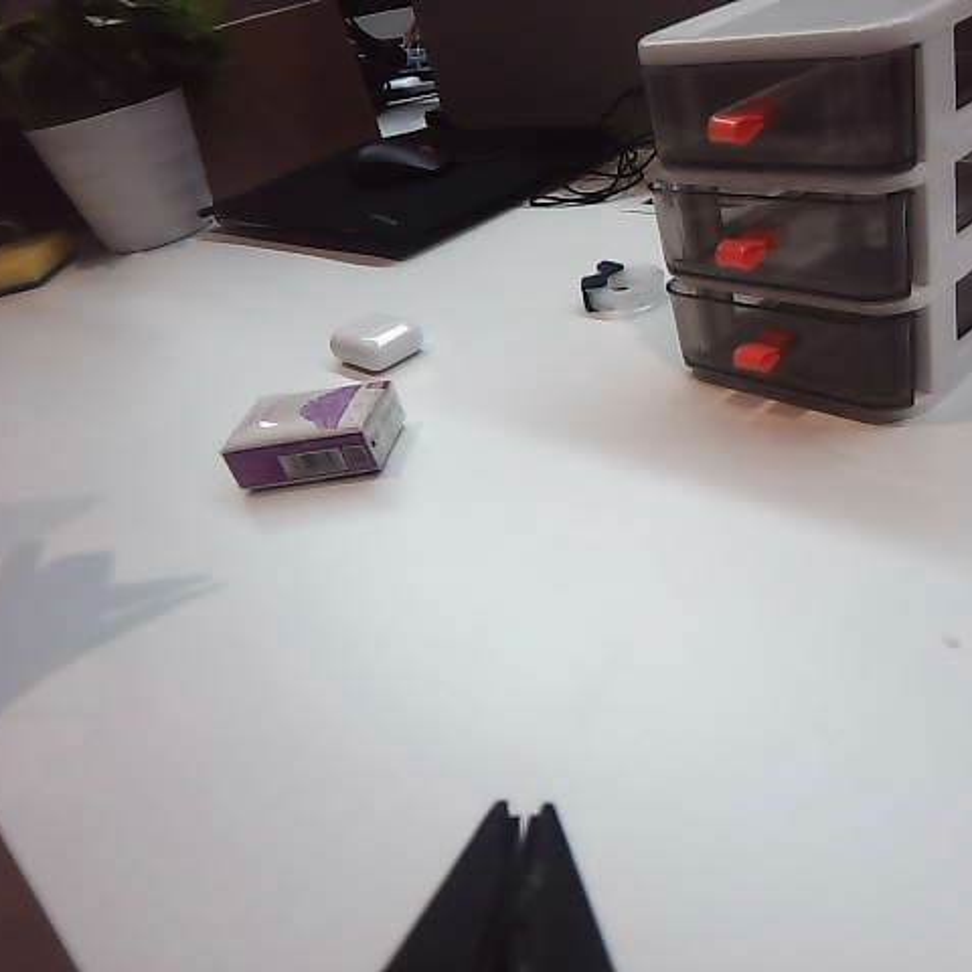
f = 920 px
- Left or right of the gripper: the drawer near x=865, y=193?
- Right.
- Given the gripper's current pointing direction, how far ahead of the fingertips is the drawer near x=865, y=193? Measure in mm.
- 297 mm.
